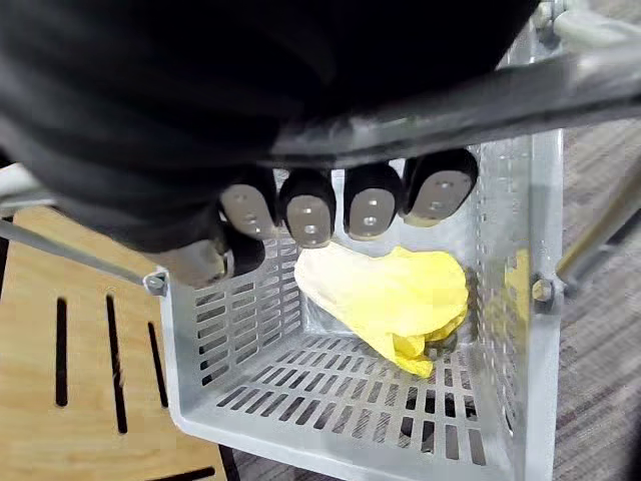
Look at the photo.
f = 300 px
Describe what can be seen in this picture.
A dark robotic hand with several fingers reaches over a grey plastic basket with slotted sides, and a crumpled yellow and white cloth-like item lies inside. A light wooden surface with dark slots is on the left, and a grey streaked floor is on the right.
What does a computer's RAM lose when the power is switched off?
Its stored data
Check whether the distance from the camera to the silver perforated basket at pixel 352,405 exceeds 100 mm.
yes
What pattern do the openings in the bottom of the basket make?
They form rows of narrow, elongated slots.
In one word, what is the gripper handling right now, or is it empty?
Unclear
